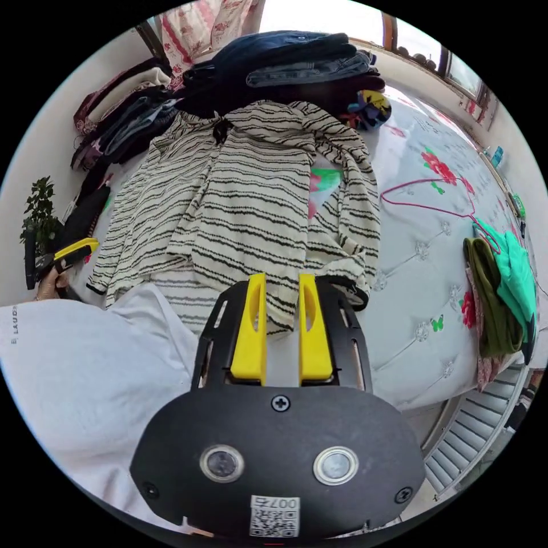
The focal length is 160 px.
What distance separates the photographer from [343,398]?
0.043 m

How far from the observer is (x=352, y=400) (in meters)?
0.042
